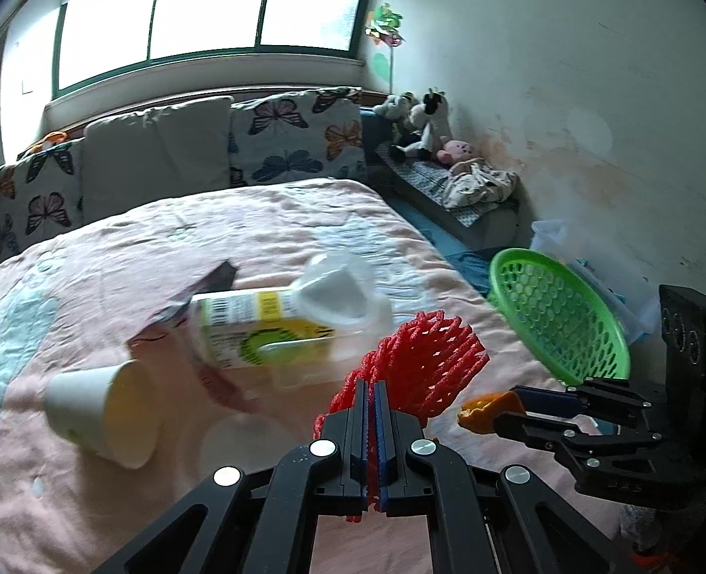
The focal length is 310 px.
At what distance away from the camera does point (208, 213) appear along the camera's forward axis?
41.8cm

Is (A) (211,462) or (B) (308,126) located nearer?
(A) (211,462)

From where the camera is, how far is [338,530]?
5.79 inches

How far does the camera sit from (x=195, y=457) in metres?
0.168

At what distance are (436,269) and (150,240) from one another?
39.1 cm

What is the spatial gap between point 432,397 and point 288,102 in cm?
116.5

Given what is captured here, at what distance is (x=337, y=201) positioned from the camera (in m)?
0.492

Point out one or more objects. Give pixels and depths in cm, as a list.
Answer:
- carton [263,332]: 20.9 cm
- pink bed [120,252]: 32.7 cm

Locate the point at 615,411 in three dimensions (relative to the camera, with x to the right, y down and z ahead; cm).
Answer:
(17.8, 8.0, 13.5)

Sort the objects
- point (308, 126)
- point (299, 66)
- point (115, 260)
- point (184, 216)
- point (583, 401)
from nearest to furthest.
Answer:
point (583, 401) → point (115, 260) → point (184, 216) → point (308, 126) → point (299, 66)

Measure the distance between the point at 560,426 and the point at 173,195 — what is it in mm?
1121

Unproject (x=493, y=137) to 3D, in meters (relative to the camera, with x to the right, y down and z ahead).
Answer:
(0.570, -0.635, 1.063)

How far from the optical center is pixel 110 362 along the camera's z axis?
20.9 cm

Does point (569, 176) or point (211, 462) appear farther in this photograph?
point (569, 176)

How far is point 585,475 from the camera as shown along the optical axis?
90 millimetres

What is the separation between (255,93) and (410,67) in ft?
2.657

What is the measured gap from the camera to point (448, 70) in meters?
1.119

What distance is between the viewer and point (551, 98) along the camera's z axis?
767 millimetres
